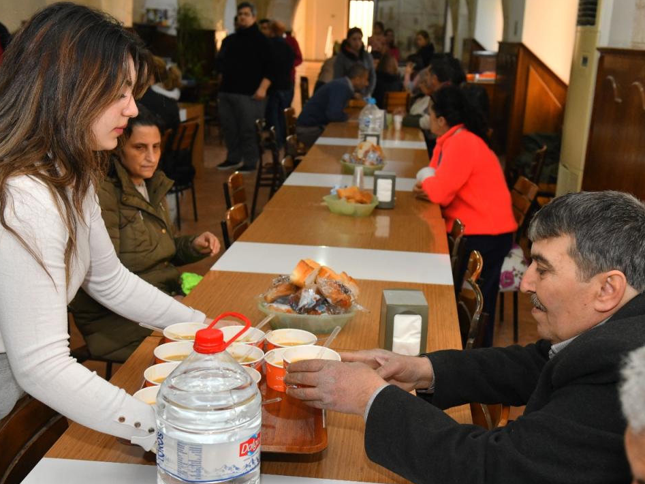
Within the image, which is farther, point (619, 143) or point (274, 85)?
point (274, 85)

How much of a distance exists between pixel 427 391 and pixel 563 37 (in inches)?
314

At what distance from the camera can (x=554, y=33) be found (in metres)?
8.85

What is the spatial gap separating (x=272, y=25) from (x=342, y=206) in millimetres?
7264

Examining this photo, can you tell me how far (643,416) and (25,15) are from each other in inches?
301

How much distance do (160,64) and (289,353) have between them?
481 cm

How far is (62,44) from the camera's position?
1.41 m

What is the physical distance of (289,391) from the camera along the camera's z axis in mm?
1470

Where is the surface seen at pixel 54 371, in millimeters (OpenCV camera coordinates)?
(-471, 227, 1323)

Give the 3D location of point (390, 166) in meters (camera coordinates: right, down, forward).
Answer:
(0.44, -0.49, 4.90)

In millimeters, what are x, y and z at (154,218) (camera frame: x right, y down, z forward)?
(-627, -87, 2805)

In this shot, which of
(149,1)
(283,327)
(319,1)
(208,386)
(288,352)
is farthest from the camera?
(319,1)

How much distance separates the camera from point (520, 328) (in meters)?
4.41

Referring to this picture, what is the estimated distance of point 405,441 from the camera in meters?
1.28

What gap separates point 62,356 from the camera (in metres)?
1.34

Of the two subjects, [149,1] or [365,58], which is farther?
[149,1]

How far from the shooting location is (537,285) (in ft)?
4.82

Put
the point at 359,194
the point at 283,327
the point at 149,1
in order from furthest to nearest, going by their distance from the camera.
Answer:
the point at 149,1 > the point at 359,194 > the point at 283,327

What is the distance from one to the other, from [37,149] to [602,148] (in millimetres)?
5035

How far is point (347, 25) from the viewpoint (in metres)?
19.3

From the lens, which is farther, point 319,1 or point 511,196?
point 319,1

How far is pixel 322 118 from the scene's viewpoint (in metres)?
7.52

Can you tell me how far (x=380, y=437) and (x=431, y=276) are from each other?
134 cm
